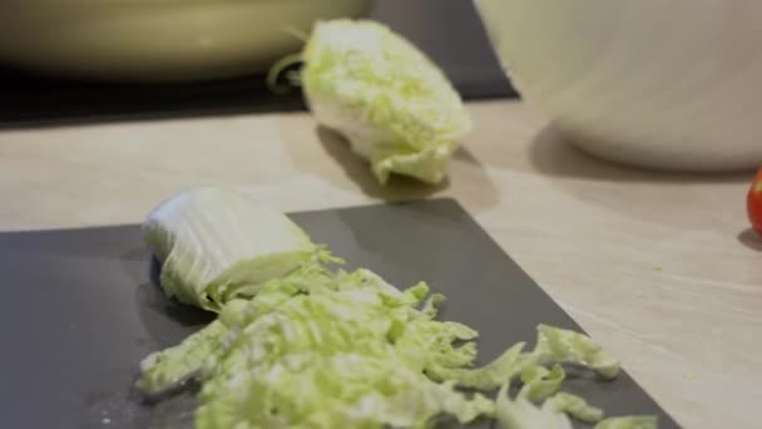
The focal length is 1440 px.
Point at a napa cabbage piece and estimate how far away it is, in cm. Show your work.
Location: (222, 246)
Edges: (146, 241), (321, 250)
Apparent size = √((321 - 146)² + (250 - 241)²) = 175 px
Actual size ≈ 10.5 cm
Distance from the camera = focal length × actual size / apparent size = 1440 × 10.5 / 175 = 86.4 cm
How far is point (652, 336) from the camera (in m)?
0.838
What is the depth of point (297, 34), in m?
1.280
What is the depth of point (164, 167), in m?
1.102
